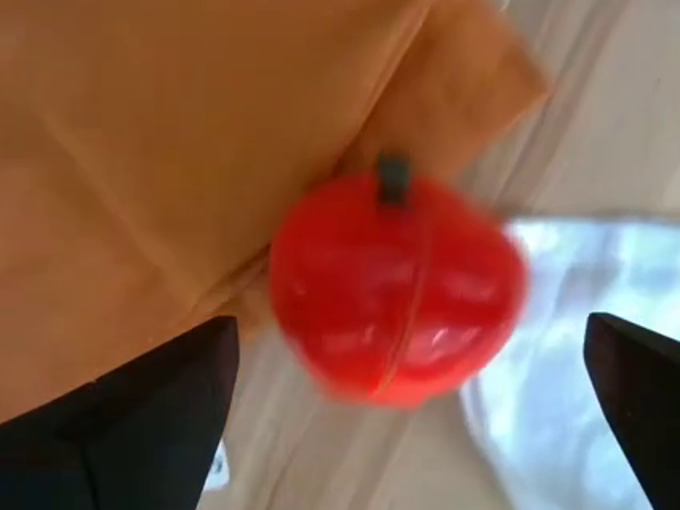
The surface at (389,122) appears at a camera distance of 14.4 centimeters.
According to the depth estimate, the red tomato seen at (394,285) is 10.5 centimeters from the camera.
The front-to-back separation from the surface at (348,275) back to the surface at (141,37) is 3.9 centimeters.
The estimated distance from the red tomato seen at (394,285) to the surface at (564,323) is 7.3 centimeters.
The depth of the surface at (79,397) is 7.2 centimeters.
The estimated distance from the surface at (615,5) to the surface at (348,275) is 11.2 centimeters.
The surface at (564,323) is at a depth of 15.0 centimeters.
